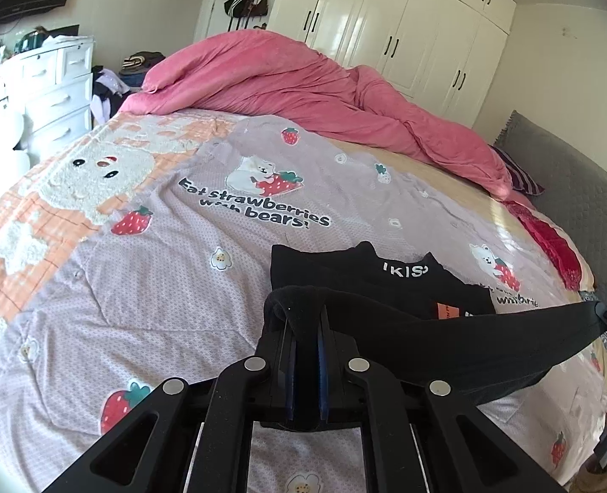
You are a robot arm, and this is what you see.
distance camera to the surface at <253, 349> (metres) ... 0.24
distance camera to the surface at <333, 254> (metres) ... 0.37
distance camera to the surface at <418, 276> (metres) ... 0.39
distance camera to the surface at <130, 62> (metres) ... 1.32
